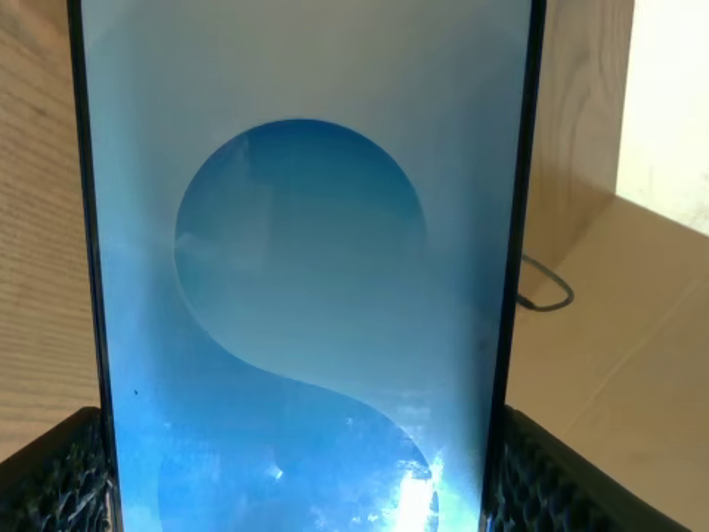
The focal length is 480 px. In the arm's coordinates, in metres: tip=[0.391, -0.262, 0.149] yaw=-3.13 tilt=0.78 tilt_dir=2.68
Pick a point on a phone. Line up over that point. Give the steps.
Phone: at (307, 127)
Where the gripper would land: (301, 436)
Offset right in the image ~ 0.019 m
Offset up in the image ~ 0.053 m
Image right, in the arm's axes = (cos(yaw), sin(yaw)) = (cos(-3.13), sin(-3.13)) = (-1.000, -0.012)
Image up, in the arm's axes = (-sin(yaw), cos(yaw)) = (0.012, -1.000)
Move = offset right * image right + offset up * image up = 0.019 * (-1.000, -0.012) + 0.053 * (0.012, -1.000) = (-0.018, -0.053) m
Target = tip + move = (0.391, -0.262) + (-0.018, -0.053) = (0.373, -0.315) m
Length of the move = sqrt((-0.018)**2 + (-0.053)**2) = 0.056 m
Already lined up (within 0.02 m)? 0.056 >= 0.02, so no
